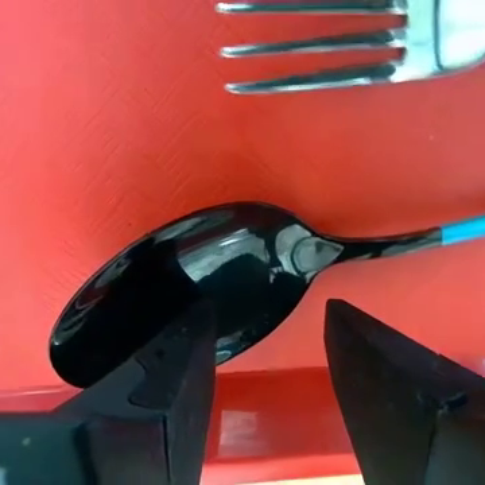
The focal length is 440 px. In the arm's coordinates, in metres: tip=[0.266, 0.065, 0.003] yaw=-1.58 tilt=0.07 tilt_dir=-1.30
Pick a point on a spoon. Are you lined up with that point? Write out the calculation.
Spoon: at (194, 291)
Going straight down, the gripper lands at: (278, 322)
Gap right in the image: about -0.020 m
Gap up in the image: about 0.012 m
Image right, in the arm's axes = (cos(yaw), sin(yaw)) = (cos(-1.58), sin(-1.58)) = (-0.009, -1.000)
Image up, in the arm's axes = (-sin(yaw), cos(yaw)) = (1.000, -0.009)
Move = gap right * image right + gap up * image up = -0.020 * (-0.009, -1.000) + 0.012 * (1.000, -0.009) = (0.012, 0.020) m
New position = tip + move = (0.266, 0.065) + (0.012, 0.020) = (0.278, 0.085) m
Distance to move = sqrt(0.012^2 + 0.020^2) = 0.023 m
Lined up (within 0.02 m)? 0.023 >= 0.02, so no
